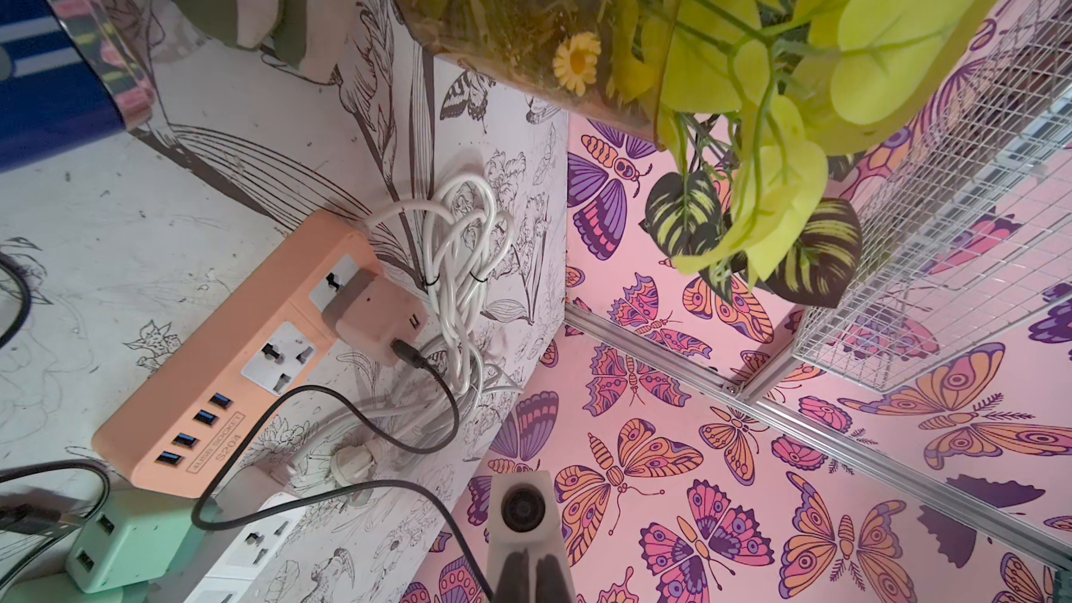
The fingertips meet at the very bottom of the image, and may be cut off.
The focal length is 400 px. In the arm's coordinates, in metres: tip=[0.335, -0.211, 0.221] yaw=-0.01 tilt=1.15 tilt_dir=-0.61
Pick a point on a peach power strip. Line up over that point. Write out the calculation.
Peach power strip: at (169, 438)
Spot straight below the gripper: (44, 256)
Error right in the picture ≈ -0.029 m, after correcting for the viewing angle (in raw pixels, the point is right of the landing spot)
Error up in the picture ≈ -0.071 m
Picture right, in the arm's axes = (cos(yaw), sin(yaw)) = (cos(-0.01), sin(-0.01)) = (1.000, -0.010)
Picture up, in the arm's axes = (-sin(yaw), cos(yaw)) = (0.010, 1.000)
Move = error right * picture right + error up * picture up = -0.029 * (1.000, -0.010) + (-0.071) * (0.010, 1.000) = (-0.030, -0.071) m
Target = tip + move = (0.335, -0.211) + (-0.030, -0.071) = (0.305, -0.282) m
Length of the move = sqrt((-0.030)^2 + (-0.071)^2) = 0.077 m
Lined up before the move (within 0.02 m)? 0.077 >= 0.02, so no
